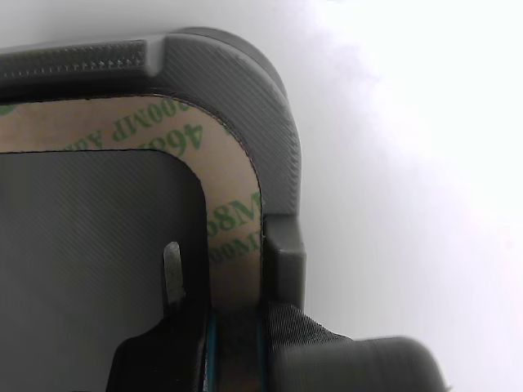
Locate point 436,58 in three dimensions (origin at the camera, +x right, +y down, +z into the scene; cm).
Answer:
(5.6, -5.1, 17.6)

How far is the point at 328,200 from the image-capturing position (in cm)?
19.3

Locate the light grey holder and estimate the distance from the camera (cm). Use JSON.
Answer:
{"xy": [275, 124], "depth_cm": 12.9}

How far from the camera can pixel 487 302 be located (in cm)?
21.0

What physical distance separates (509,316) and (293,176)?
135 mm

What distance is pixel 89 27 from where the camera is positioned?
168 millimetres

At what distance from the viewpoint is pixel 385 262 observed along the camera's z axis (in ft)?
0.663

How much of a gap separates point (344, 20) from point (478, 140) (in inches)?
2.52

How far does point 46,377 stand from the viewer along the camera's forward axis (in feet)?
0.508

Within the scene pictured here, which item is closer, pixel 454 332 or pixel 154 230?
pixel 154 230

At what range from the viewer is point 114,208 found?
5.31 inches

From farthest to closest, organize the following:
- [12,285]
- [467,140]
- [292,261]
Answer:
[467,140] → [12,285] → [292,261]

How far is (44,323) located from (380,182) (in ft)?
0.393

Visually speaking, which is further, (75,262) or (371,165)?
(371,165)

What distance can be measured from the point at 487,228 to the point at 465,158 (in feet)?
0.099

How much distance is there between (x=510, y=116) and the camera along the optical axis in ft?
0.603

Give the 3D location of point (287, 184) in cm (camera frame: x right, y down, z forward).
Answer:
(0.4, -0.6, 13.4)

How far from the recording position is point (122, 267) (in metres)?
0.141
